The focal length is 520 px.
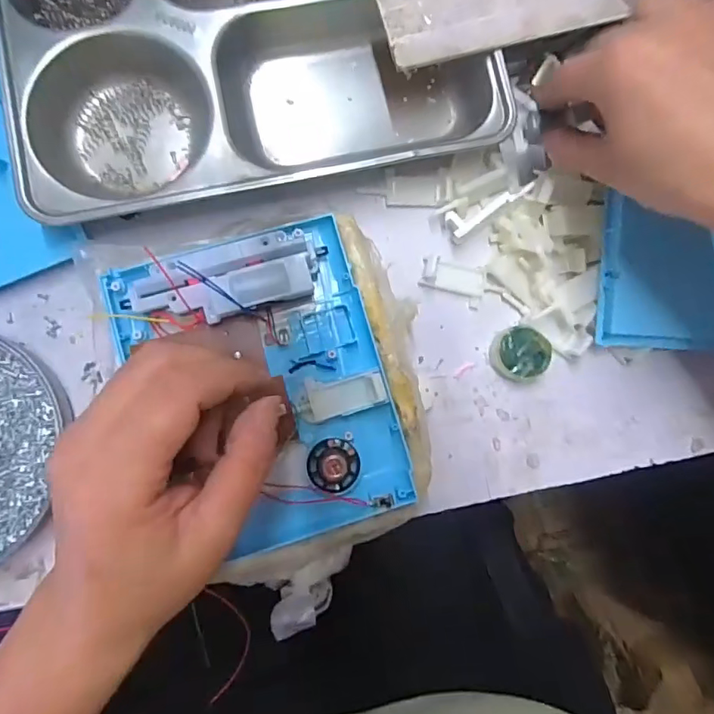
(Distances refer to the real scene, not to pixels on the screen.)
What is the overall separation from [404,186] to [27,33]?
0.236m

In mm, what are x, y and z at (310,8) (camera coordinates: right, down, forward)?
(-29, -216, 295)

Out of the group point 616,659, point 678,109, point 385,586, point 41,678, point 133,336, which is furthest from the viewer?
point 616,659

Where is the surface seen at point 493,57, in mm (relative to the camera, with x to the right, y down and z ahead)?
(81, -178, 290)

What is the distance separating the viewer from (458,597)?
1.371 feet

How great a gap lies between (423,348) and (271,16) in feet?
0.736

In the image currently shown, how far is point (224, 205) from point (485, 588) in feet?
1.099

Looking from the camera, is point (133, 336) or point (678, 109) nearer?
point (678, 109)

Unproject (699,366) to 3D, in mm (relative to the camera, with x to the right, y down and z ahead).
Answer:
(222, 4, 347)

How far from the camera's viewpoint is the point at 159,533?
0.647 feet

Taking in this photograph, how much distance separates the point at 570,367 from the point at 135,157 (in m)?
0.304

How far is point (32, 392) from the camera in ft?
0.961

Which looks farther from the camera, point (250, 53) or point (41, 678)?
point (250, 53)

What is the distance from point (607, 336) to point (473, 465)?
4.48 inches

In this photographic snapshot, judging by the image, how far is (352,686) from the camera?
0.404 metres

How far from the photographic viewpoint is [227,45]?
27.9 centimetres

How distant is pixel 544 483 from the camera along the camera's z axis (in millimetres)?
337

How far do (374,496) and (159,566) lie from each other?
0.119 metres

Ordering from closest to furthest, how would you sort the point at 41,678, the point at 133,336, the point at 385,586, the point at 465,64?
the point at 41,678
the point at 133,336
the point at 465,64
the point at 385,586

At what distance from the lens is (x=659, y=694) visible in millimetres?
543

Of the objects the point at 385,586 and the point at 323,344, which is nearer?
the point at 323,344

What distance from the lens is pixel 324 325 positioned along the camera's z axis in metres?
0.294

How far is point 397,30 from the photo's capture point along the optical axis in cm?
27.7
